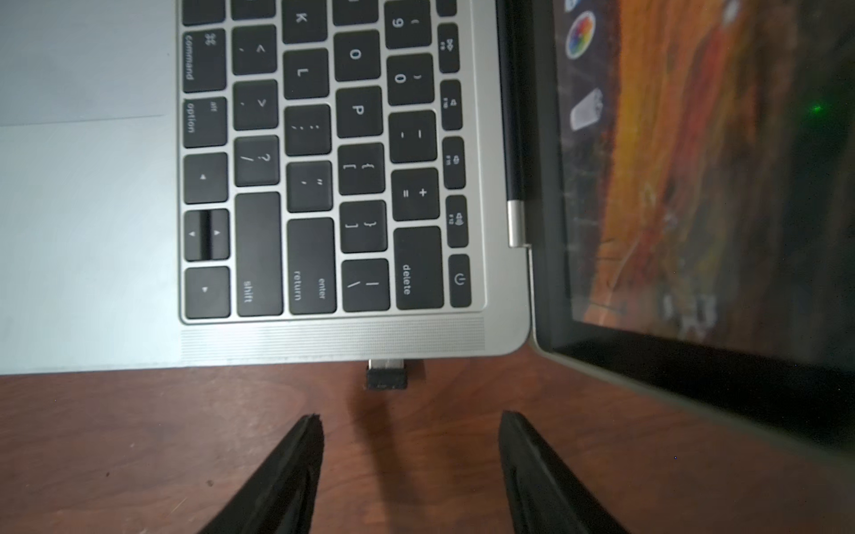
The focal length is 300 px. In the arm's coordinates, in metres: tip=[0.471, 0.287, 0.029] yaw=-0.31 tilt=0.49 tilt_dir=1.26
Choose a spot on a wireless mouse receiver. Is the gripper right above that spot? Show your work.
Wireless mouse receiver: pixel (388, 376)
Where the gripper would land: (416, 409)
Offset right in the picture ≈ -0.011 m
Offset up in the picture ≈ 0.013 m
Picture right, in the arm's axes = (cos(yaw), sin(yaw)) = (cos(-0.31), sin(-0.31)) = (0.952, -0.305)
Picture up, in the arm's axes = (-sin(yaw), cos(yaw)) = (0.305, 0.952)
Move = offset right · picture right + offset up · picture up = -0.011 · (0.952, -0.305) + 0.013 · (0.305, 0.952) = (-0.007, 0.016) m
New position = tip + move = (0.471, 0.287) + (-0.007, 0.016) = (0.464, 0.303) m
Distance to move = √((-0.007)² + 0.016²) = 0.017 m
Lined up (within 0.02 m)? 0.017 < 0.02, so yes
